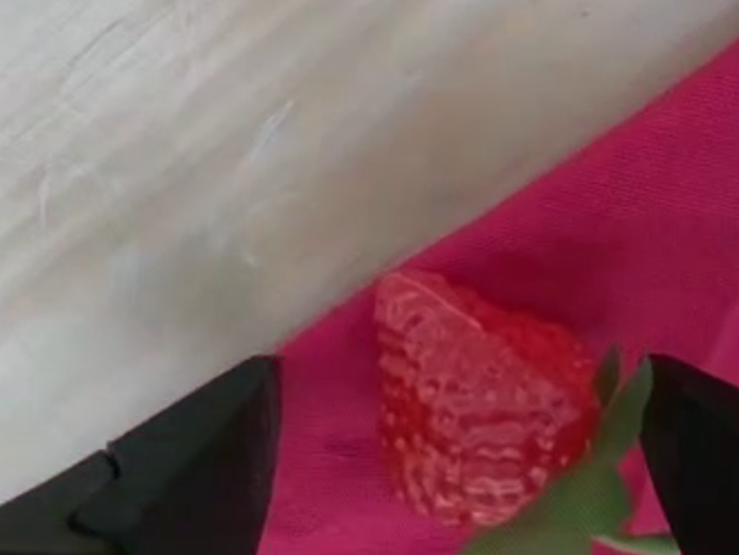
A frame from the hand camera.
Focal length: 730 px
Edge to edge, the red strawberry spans 2.9 cm.
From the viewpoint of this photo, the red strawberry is 9.5 cm away.
